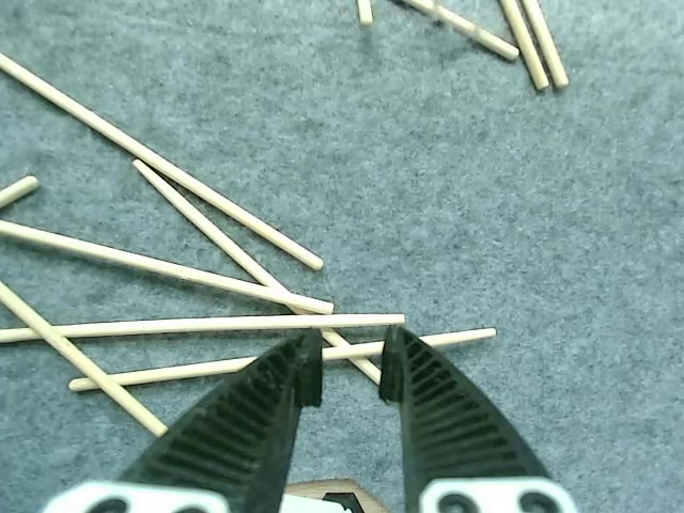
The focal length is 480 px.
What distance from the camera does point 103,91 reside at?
0.216 m

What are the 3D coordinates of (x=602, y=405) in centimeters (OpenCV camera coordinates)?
(12.3, 7.3, 23.9)

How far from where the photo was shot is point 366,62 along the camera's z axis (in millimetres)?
228

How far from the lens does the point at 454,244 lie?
0.232 m

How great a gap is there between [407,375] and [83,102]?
194mm

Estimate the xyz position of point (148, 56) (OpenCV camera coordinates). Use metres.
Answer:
(-0.093, -0.091, 0.218)

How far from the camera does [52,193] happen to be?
0.214 m

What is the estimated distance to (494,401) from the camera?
23.4 cm

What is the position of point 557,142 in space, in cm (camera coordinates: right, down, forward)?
(10.0, -5.6, 23.6)

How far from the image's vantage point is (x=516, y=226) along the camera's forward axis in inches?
9.22

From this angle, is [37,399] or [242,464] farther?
[37,399]

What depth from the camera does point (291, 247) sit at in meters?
0.220

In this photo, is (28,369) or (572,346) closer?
(28,369)

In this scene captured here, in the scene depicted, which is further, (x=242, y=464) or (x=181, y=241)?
(x=181, y=241)

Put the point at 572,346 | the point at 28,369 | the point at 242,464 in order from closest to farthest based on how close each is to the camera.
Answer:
the point at 242,464 → the point at 28,369 → the point at 572,346

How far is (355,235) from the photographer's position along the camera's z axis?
0.227m

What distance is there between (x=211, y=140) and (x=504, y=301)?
15.8cm

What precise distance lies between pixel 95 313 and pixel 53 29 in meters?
0.128

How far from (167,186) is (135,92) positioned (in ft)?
0.148

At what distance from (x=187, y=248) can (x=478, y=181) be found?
140 millimetres

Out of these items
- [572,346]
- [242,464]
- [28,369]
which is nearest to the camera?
[242,464]

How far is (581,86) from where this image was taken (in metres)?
0.238

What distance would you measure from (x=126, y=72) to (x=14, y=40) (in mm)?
51
